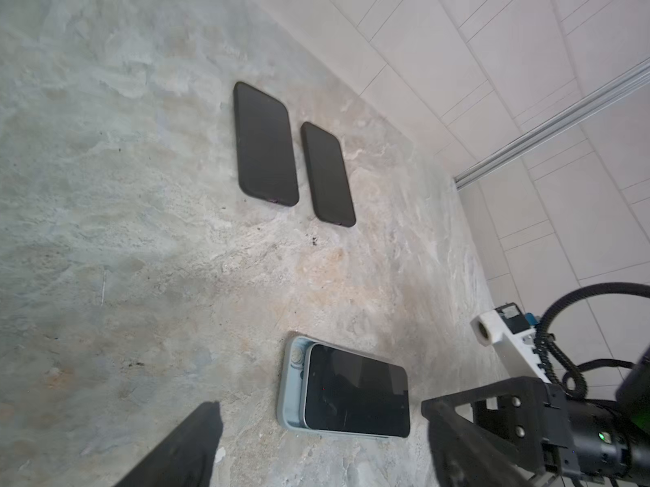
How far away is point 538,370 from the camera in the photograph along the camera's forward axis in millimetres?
274

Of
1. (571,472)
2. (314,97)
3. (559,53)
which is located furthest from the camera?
(559,53)

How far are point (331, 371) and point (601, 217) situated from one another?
2.484 feet

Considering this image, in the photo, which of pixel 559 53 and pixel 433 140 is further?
pixel 433 140

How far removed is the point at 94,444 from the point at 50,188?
0.157m

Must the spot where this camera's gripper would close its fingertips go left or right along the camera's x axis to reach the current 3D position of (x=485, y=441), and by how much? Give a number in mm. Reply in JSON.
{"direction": "right", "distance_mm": 43}

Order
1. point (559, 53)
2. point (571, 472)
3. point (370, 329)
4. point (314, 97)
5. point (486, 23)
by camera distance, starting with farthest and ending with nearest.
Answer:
point (559, 53), point (486, 23), point (314, 97), point (370, 329), point (571, 472)

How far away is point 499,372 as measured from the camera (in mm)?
564

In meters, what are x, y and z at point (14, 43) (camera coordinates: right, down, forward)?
(-0.228, -0.137, 0.209)

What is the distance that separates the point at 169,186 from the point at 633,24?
886 mm

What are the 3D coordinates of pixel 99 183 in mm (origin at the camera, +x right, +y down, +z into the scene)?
(-170, -42, 209)

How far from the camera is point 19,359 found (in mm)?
147

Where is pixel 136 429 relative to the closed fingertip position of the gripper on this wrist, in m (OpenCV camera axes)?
(-0.118, 0.053, 0.075)

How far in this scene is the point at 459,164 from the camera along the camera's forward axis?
0.855 metres

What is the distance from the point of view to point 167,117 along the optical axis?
0.270 metres

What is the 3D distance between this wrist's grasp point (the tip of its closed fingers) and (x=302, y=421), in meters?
0.168

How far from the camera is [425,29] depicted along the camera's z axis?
0.548 meters

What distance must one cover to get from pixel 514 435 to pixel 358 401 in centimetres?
13.6

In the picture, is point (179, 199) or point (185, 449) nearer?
point (185, 449)

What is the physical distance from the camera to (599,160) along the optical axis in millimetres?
668

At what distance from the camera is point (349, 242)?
1.268ft

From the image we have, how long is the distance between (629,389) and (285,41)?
1.975ft

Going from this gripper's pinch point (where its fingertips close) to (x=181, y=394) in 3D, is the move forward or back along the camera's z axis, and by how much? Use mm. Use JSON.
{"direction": "forward", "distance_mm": 97}

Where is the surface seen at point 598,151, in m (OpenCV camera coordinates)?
(0.664, -0.208, 0.674)

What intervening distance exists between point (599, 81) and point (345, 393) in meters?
0.882

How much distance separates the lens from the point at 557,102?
69.7 cm

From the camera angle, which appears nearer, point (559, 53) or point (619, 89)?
point (559, 53)
